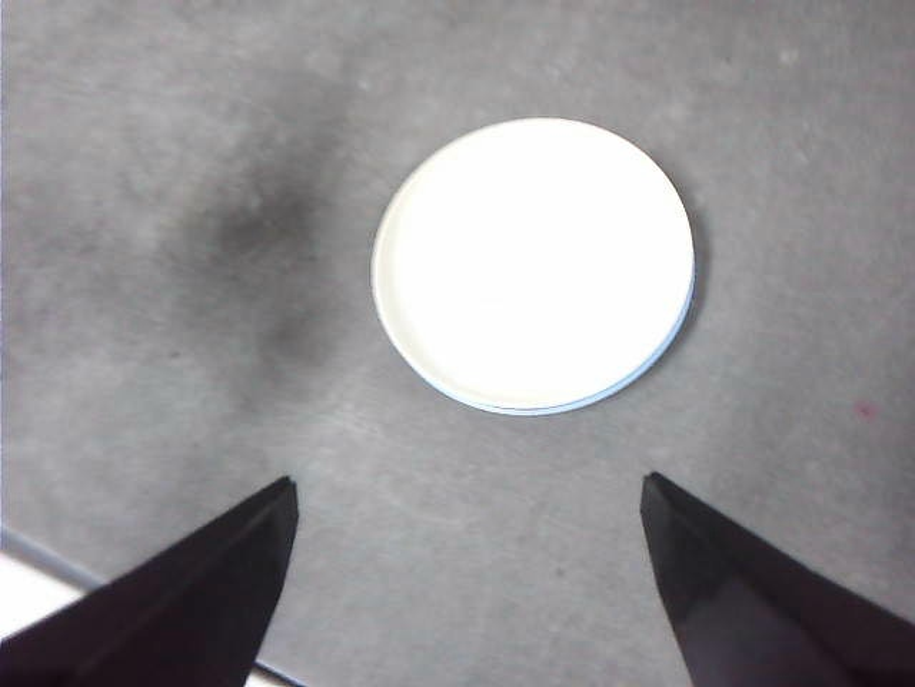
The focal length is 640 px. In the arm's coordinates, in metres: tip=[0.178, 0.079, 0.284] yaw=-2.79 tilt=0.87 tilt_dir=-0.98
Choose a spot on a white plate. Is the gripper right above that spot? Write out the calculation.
White plate: pixel (532, 264)
Going straight down, the gripper lands at: (593, 610)
Offset right in the picture ~ -0.022 m
Offset up in the picture ~ 0.215 m
Picture right, in the arm's axes = (cos(yaw), sin(yaw)) = (cos(-2.79), sin(-2.79)) = (-0.939, -0.344)
Picture up, in the arm's axes = (-sin(yaw), cos(yaw)) = (0.344, -0.939)
Move = offset right * picture right + offset up * picture up = -0.022 * (-0.939, -0.344) + 0.215 * (0.344, -0.939) = (0.095, -0.194) m
New position = tip + move = (0.178, 0.079) + (0.095, -0.194) = (0.273, -0.115) m
Distance to move = sqrt(0.095**2 + (-0.194)**2) = 0.216 m
Lined up (within 0.02 m)? 0.216 >= 0.02, so no
